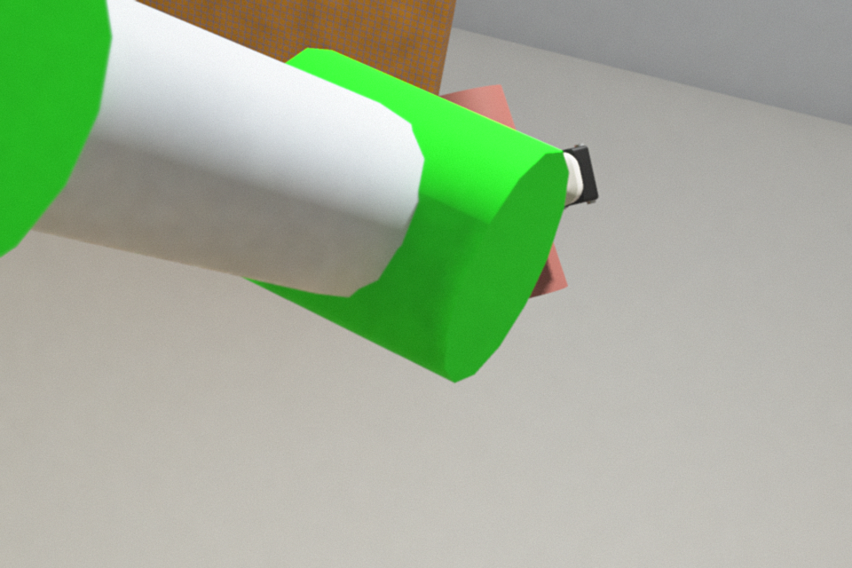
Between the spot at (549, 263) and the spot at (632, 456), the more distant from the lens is the spot at (632, 456).
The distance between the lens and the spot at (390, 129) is 49 cm.
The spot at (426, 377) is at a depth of 233 cm.
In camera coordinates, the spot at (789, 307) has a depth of 261 cm.
